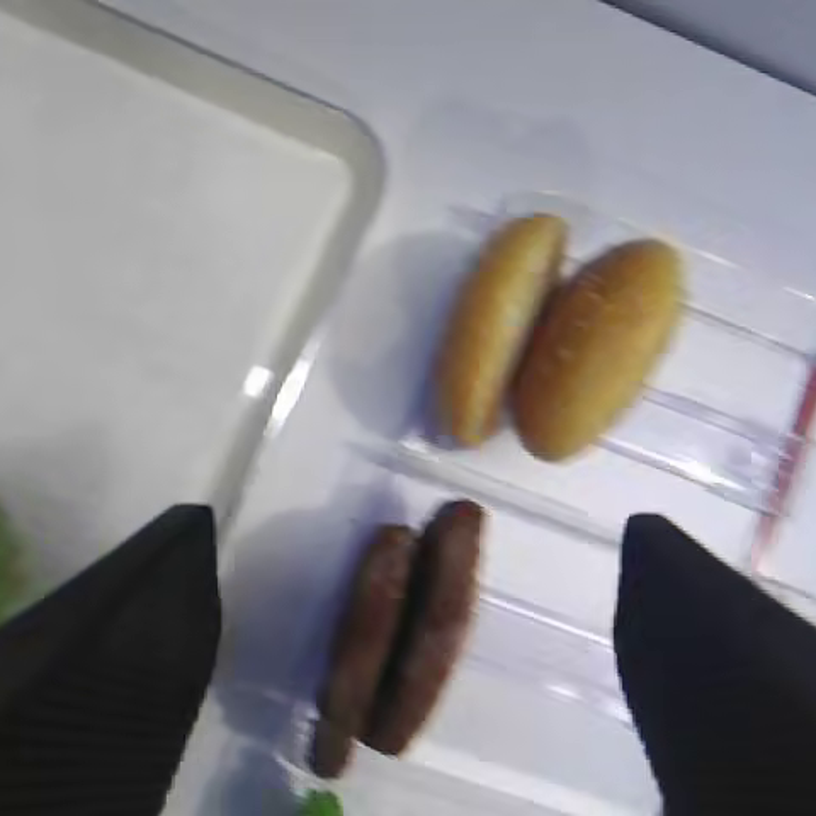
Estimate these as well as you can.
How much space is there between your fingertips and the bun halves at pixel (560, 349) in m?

0.189 m

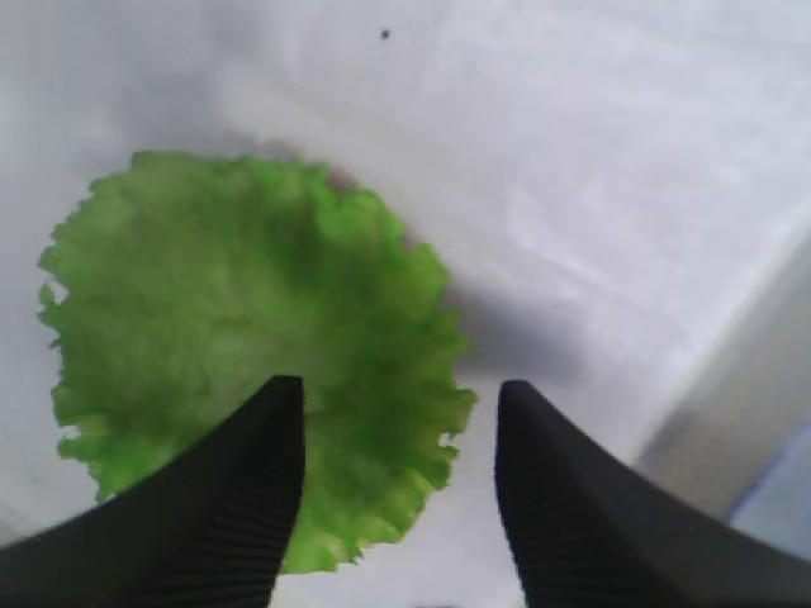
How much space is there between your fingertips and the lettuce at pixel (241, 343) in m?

0.045 m

